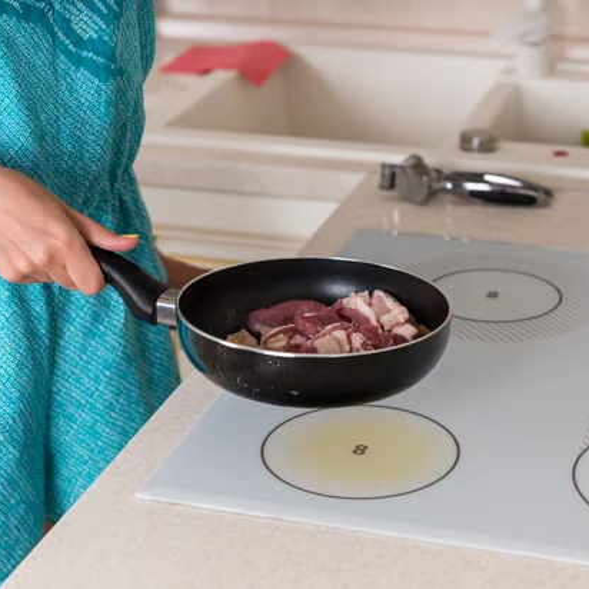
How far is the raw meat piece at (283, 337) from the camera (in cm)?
80.0
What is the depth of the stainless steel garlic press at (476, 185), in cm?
123.5
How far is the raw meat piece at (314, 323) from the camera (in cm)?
80.9
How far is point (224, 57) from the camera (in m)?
1.803
